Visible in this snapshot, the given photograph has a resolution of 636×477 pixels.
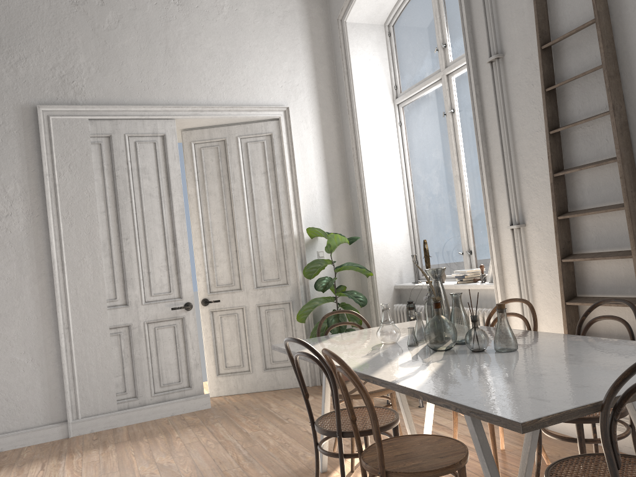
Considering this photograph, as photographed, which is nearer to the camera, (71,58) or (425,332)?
(425,332)

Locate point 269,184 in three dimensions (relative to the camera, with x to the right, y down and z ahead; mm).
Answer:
(-512, -614, 5781)

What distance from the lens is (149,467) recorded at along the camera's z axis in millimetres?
3784

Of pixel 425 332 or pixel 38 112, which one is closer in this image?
pixel 425 332

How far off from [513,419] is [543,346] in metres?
1.06

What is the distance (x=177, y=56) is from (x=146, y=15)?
18.6 inches

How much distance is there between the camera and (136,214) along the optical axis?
5.20 m

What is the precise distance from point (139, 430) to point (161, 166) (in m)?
2.43

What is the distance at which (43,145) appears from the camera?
4875 millimetres

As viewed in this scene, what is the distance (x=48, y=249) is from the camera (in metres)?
4.86

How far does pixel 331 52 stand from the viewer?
19.9 ft

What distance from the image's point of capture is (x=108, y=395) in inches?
195

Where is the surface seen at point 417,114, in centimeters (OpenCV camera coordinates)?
(101, -131, 561)

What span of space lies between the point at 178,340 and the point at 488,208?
310cm

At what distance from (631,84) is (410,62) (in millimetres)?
3013

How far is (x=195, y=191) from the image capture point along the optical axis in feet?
19.0

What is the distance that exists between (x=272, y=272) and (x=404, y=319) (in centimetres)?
145

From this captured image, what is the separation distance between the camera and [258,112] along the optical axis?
18.7 feet

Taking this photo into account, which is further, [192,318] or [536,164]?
[192,318]

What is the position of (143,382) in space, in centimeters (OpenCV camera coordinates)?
(-162, 129, 509)

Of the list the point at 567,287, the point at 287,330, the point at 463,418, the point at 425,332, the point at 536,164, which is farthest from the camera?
the point at 287,330

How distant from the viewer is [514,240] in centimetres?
374

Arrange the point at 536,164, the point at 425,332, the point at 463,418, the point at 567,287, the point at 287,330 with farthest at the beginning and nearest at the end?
the point at 287,330
the point at 463,418
the point at 536,164
the point at 567,287
the point at 425,332
